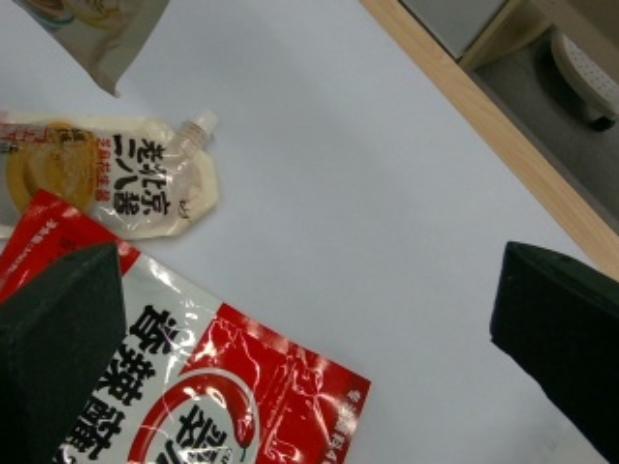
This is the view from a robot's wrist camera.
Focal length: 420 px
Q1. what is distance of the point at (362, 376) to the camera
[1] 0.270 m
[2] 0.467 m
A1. [1] 0.270 m

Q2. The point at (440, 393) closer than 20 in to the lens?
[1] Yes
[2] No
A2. [1] Yes

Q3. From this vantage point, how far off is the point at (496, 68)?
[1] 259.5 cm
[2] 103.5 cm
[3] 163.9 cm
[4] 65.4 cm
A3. [3] 163.9 cm

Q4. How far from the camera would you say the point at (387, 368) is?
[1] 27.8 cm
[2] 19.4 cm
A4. [1] 27.8 cm

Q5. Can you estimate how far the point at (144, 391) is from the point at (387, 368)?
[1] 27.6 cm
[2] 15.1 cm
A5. [2] 15.1 cm

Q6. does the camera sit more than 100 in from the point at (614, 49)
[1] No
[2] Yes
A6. [1] No

